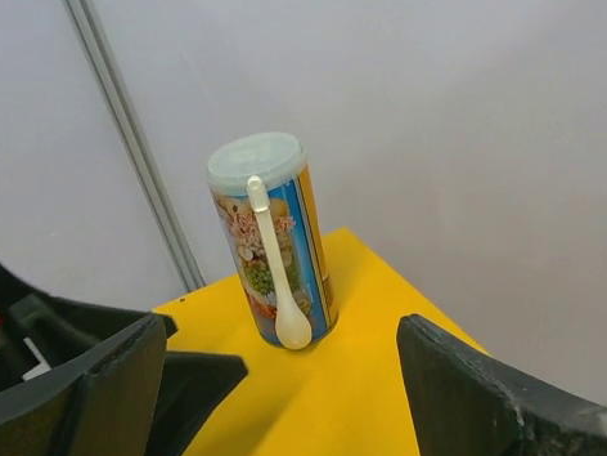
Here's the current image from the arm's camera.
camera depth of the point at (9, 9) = 26.5 inches
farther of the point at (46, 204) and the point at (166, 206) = The point at (166, 206)
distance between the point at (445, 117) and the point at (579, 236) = 7.1 inches
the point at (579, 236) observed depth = 20.2 inches
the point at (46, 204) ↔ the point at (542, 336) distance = 28.2 inches
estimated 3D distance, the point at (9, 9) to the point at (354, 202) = 20.7 inches
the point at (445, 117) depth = 20.7 inches
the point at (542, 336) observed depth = 24.0 inches
